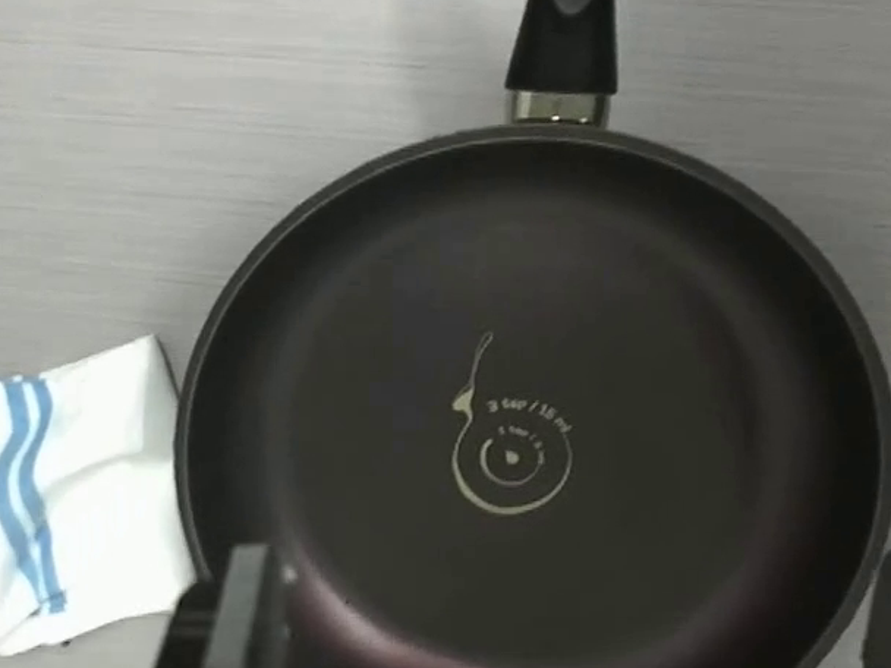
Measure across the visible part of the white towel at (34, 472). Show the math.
True size ≈ 15.3 cm
Endpoints: (19, 376), (62, 642)
Apparent size = √((62 - 19)² + (642 - 376)²) = 269 px
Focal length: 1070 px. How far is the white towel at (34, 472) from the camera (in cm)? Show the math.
Depth = focal length × true size / apparent size = 1070 × 15.3 / 269 = 60.9 cm
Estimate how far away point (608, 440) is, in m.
0.534
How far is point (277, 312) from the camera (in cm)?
52.0
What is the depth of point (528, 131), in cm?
43.3
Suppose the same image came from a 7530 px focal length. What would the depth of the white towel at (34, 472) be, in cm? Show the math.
Depth = focal length × true size / apparent size = 7530 × 15.3 / 269 = 428.3 cm
